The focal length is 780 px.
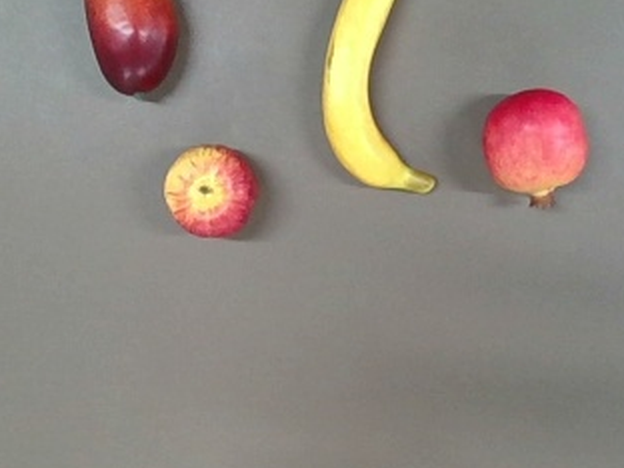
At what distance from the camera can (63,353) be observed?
669mm

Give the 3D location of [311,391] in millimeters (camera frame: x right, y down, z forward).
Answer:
(-1, 136, 665)

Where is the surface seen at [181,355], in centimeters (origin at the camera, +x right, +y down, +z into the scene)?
(-11.4, 10.5, 66.5)

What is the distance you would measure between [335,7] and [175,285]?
0.262 metres

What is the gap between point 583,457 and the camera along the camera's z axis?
0.663 meters

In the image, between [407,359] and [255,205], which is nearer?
[255,205]

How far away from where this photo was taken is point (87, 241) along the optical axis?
2.150 feet

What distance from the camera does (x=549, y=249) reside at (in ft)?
2.105

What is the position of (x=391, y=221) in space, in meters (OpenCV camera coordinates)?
(0.065, -0.010, 0.644)

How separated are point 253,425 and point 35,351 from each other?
0.202 meters

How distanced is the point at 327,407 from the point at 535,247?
0.221m

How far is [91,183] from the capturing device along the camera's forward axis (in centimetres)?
64.9

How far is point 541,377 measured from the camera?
656 mm

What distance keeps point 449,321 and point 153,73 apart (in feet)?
1.023

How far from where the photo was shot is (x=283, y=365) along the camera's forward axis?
26.11 inches

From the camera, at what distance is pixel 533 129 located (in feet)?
1.848

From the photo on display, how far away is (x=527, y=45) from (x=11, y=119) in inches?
16.67

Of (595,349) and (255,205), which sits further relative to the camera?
(595,349)

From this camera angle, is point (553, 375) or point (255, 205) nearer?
point (255, 205)

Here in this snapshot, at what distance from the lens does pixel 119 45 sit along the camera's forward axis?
1.886 feet

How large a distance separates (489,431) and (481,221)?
182 millimetres
